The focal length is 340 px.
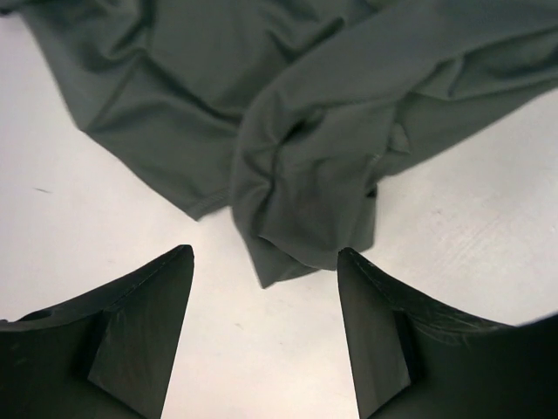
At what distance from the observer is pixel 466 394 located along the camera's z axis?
5.4 centimetres

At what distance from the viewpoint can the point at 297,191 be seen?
0.221 meters

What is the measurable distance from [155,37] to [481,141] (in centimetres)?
23.8

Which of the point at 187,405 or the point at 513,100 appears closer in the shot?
the point at 513,100

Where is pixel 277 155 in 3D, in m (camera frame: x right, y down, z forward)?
(0.001, -0.038, 0.221)

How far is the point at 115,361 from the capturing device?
8.0cm

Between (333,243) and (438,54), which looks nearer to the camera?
(438,54)

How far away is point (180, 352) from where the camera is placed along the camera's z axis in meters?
0.331

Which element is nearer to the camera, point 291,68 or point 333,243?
point 291,68

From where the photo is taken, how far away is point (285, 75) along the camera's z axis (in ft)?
0.640

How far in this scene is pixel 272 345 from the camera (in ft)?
0.993

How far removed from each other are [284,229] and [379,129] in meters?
0.080

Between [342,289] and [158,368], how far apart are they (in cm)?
7.3

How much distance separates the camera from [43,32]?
24.7cm

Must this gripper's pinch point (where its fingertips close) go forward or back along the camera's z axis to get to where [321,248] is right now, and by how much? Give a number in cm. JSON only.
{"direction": "forward", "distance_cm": 6.7}

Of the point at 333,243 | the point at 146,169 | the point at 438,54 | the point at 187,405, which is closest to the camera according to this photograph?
the point at 438,54

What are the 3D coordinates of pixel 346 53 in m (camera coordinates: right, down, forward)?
(0.038, -0.087, 0.183)

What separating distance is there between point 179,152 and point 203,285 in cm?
12.0

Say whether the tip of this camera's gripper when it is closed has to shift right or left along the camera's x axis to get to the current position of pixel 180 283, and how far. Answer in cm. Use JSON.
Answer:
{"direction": "left", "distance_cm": 3.1}

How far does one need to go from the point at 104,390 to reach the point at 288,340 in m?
0.239

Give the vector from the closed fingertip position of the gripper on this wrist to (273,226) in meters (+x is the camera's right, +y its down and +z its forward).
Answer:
(0.004, -0.010, 0.060)

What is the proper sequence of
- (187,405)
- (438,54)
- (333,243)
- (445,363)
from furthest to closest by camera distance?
1. (187,405)
2. (333,243)
3. (438,54)
4. (445,363)

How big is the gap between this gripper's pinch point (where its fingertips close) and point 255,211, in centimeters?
6.8

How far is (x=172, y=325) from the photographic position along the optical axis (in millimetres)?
122

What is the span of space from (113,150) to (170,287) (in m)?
0.198

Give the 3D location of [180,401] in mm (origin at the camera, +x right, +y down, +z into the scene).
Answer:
(-99, 194, 350)

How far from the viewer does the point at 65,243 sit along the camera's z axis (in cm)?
33.1
